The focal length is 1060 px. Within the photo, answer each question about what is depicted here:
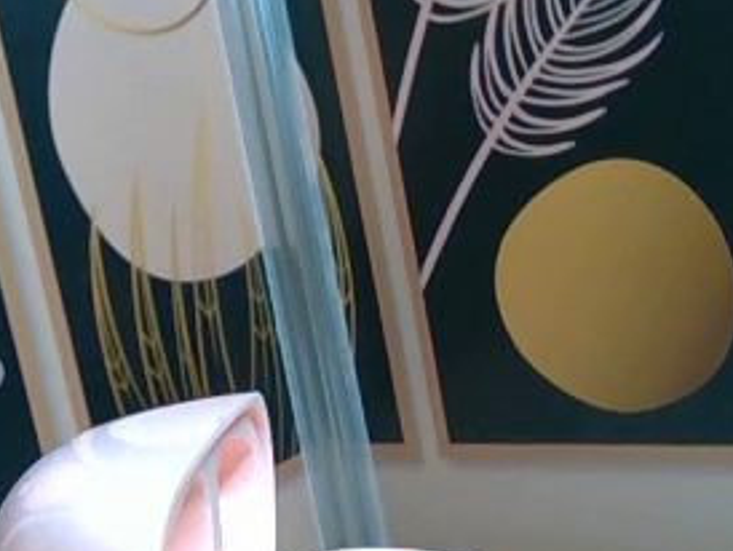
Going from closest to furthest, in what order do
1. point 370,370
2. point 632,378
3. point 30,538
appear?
point 30,538 < point 632,378 < point 370,370

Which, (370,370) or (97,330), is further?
(370,370)

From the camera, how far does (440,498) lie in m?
0.86

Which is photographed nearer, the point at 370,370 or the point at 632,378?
the point at 632,378

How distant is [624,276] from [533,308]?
74 millimetres

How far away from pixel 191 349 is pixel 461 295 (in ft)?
0.68

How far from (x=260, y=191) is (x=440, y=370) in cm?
20.3

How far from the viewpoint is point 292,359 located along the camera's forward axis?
87.4cm

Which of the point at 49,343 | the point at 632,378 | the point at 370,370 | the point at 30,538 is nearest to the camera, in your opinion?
the point at 30,538

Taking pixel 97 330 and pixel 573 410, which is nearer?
pixel 97 330

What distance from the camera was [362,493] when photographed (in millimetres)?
884

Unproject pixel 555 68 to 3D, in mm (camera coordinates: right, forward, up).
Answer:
(129, 735, 141)

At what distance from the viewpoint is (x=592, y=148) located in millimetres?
733

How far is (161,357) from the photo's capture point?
2.483 feet

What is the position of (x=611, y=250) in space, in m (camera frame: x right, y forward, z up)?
(0.170, 0.739, 0.017)

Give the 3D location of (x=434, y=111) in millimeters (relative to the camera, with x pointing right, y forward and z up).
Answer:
(50, 793, 121)

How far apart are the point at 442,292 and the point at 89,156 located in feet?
0.93

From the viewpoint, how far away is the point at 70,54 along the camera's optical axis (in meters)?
0.71

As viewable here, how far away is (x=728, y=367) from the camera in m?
0.71

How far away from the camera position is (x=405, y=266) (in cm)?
83.6

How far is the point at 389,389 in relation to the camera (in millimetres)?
867

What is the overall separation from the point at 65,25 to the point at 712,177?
0.44 m

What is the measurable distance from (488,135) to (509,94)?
0.03 metres
